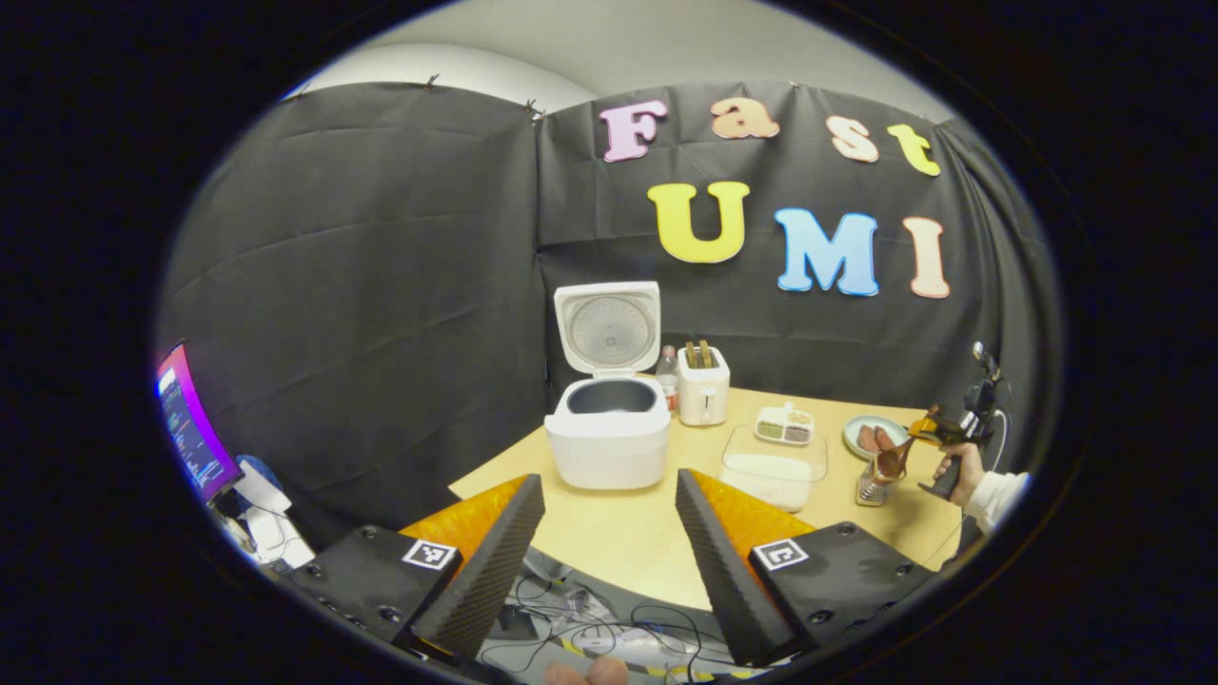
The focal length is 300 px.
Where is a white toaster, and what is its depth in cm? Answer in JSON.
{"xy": [703, 386], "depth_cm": 77.9}
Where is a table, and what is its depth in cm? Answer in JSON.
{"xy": [628, 533], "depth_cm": 47.4}
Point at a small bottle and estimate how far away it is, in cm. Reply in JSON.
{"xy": [668, 375], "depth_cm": 84.7}
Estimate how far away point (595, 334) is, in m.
0.781
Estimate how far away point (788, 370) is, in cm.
97.9
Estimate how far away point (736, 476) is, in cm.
50.5
